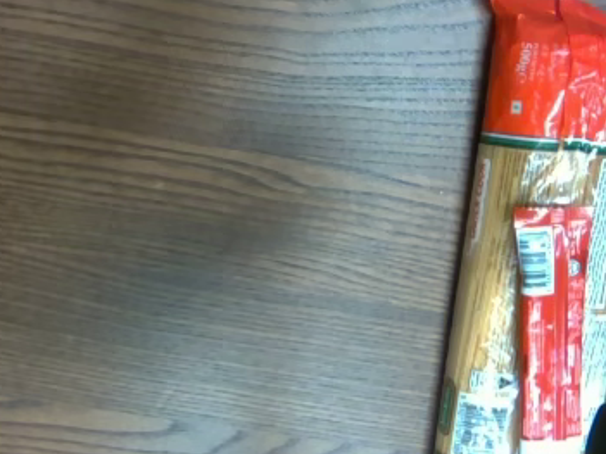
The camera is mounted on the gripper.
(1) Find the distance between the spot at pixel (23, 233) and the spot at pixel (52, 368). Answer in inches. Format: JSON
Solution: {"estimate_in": 3.2}
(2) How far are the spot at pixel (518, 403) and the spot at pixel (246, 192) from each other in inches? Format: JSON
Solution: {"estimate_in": 7.0}
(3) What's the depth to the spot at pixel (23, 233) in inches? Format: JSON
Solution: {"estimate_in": 11.5}
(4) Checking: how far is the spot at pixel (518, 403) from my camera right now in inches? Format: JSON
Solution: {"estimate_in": 11.5}
